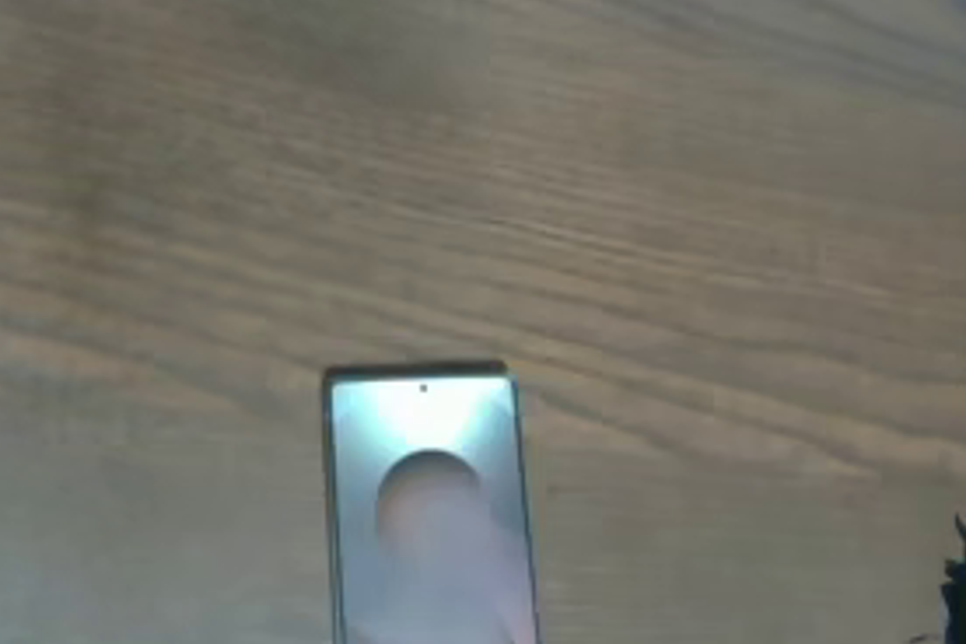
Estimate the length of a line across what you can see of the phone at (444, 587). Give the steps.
Actual size ≈ 7.8 cm
Endpoints: (333, 594), (532, 583)
Apparent size = √((532 − 333)² + (594 − 583)²) = 199 px
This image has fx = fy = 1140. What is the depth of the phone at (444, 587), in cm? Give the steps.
Distance from the camera = focal length × actual size / apparent size = 1140 × 7.8 / 199 = 44.7 cm
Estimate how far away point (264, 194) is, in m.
0.446
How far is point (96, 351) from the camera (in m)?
0.408
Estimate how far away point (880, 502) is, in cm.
49.9
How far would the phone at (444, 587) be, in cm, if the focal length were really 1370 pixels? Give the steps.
Distance from the camera = focal length × actual size / apparent size = 1370 × 7.8 / 199 = 53.7 cm
